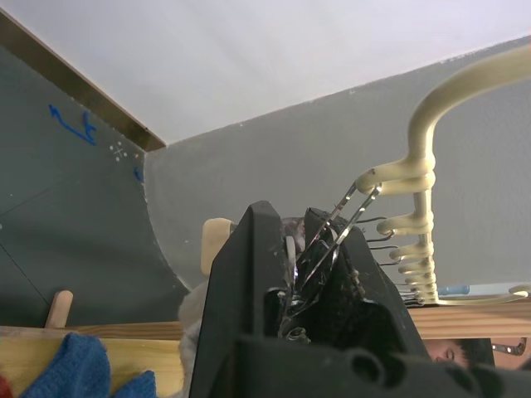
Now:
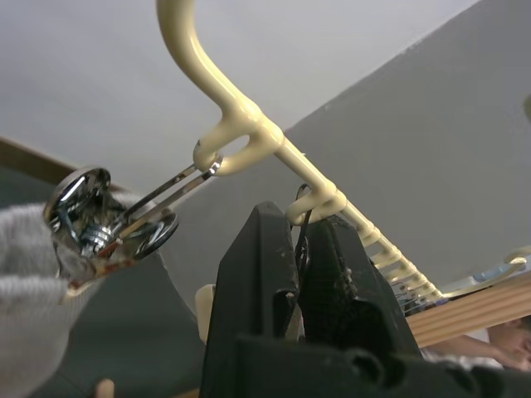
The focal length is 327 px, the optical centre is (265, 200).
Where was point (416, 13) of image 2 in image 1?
[469, 27]
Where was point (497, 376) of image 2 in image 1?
on the gripper
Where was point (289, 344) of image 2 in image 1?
on the gripper
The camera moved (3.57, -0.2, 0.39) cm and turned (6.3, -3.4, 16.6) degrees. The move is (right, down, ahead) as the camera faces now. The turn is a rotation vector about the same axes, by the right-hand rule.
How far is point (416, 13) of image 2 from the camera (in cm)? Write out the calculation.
In image 1: (469, 27)
Lens distortion: small
Corrected for the turn = (469, 27) rotated by (-6.3, 3.4, -16.6) degrees = (431, 14)
Parallax in x = 431 - 416 = 15 px
Pixels from centre = 431 - 265 = 166 px
Depth = (focal length * move right - pixels from centre * move ahead) / parallax = (327 * 3.57 - 166 * 0.39) / 15 = (1167.39 - 64.74) / 15 = 1102.65 / 15 = 73.5 cm
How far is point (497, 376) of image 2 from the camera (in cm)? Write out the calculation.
In image 1: it moves with the camera, so can't triangulate
Depth by eye: about 5.1 cm
